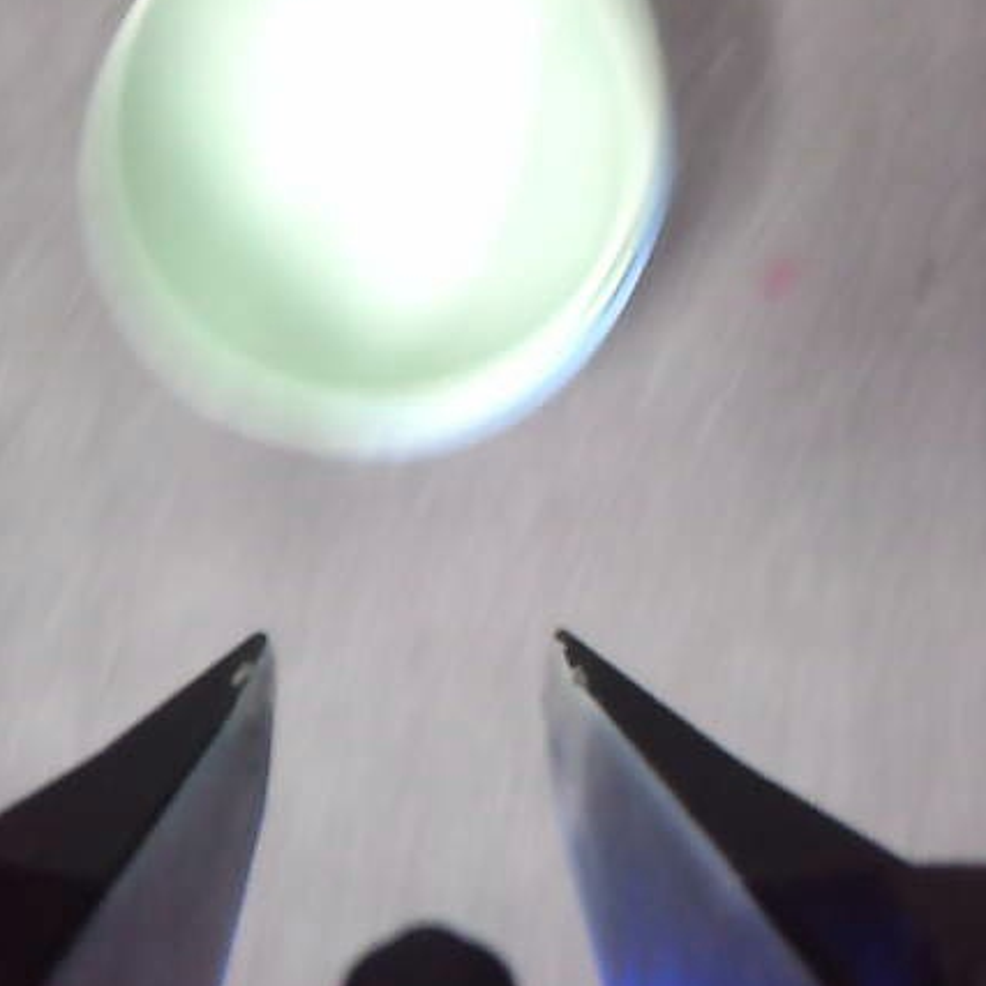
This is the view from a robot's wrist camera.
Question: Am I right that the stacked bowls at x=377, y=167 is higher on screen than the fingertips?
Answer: Yes

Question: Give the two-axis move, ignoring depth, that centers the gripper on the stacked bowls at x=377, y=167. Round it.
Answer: Left: 1 cm and up: 4 cm

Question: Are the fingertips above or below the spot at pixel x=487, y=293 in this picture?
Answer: Below

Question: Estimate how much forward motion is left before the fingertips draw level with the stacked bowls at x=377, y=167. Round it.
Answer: 20 cm

